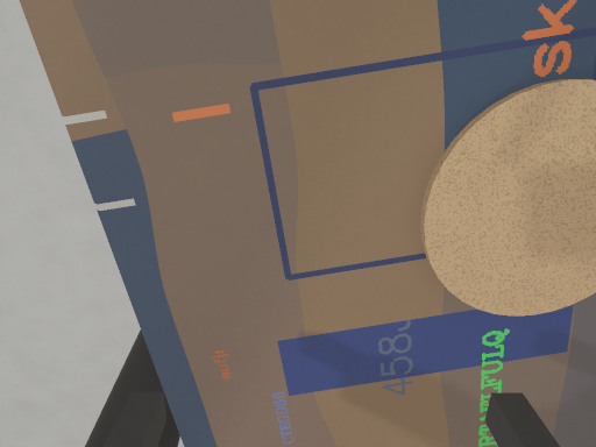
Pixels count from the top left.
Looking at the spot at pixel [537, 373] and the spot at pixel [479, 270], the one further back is the spot at pixel [537, 373].
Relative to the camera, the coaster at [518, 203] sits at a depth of 15.2 cm.
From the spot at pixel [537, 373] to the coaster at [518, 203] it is 9.2 cm.
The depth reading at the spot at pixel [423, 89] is 13.8 cm.
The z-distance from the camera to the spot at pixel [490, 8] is 12.9 cm.
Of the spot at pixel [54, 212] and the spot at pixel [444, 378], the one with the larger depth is the spot at pixel [54, 212].
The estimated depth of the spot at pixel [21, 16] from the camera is 64.9 cm.
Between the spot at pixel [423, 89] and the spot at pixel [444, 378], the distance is 13.0 cm.
